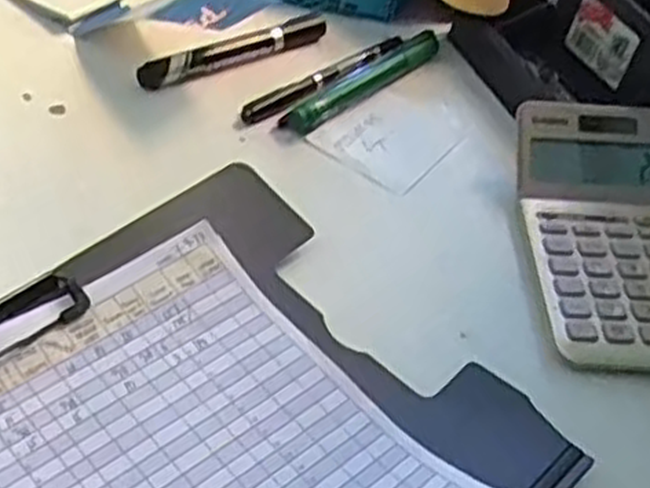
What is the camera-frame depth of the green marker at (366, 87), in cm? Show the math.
Opposite edges: (284, 129), (437, 37)
Actual size across the line of sight ≈ 11.3 cm
Size in the image = √((437 - 284)² + (129 - 37)²) = 179 px
Focal length ≈ 880 px
Depth = focal length · actual size / size in the image = 880 · 11.3 / 179 = 55.6 cm
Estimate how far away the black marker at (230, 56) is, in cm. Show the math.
Opposite edges: (136, 80), (326, 23)
Actual size across the line of sight ≈ 12.7 cm
Size in the image = √((326 - 136)² + (80 - 23)²) = 198 px
Depth = focal length · actual size / size in the image = 880 · 12.7 / 198 = 56.4 cm
